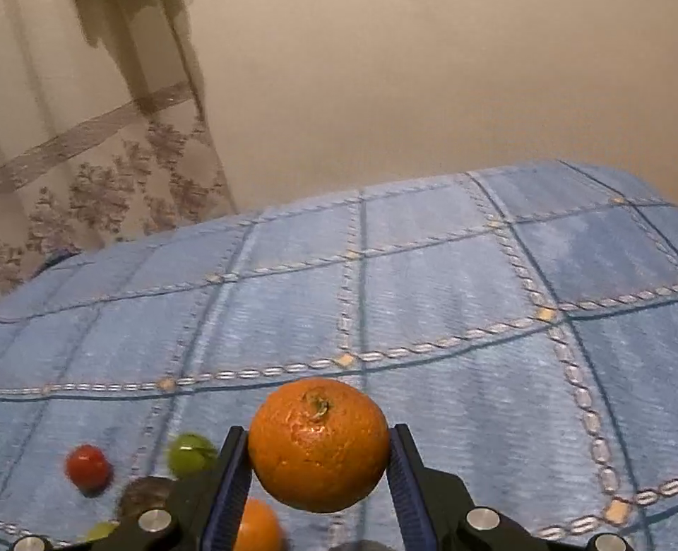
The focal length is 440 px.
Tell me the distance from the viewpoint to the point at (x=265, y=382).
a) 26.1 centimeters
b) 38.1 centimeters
a
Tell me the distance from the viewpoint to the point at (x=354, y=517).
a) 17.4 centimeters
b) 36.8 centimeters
a
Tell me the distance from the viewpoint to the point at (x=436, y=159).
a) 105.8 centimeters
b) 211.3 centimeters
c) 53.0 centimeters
a
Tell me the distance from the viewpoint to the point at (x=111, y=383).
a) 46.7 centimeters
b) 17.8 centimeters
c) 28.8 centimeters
c
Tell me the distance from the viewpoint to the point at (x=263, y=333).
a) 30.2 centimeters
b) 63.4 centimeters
a
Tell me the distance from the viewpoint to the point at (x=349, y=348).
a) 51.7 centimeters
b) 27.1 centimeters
b
